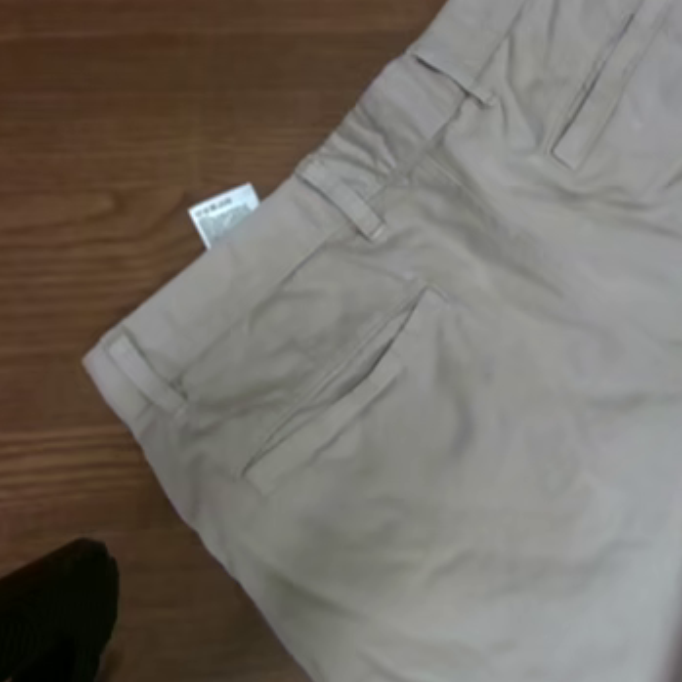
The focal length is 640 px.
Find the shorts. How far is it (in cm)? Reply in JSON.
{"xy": [634, 280], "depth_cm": 37.9}
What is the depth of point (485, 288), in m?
0.37
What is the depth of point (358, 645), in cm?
34.2
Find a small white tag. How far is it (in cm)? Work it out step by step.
Location: (215, 213)
Opposite edges: (197, 229), (257, 196)
Span in the image = √((257 − 197)² + (229 − 196)²) = 68 px
Physical span ≈ 3.7 cm
Distance = focal length × physical span / span in the image = 640 × 3.7 / 68 = 34.8 cm
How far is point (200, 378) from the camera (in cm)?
33.7
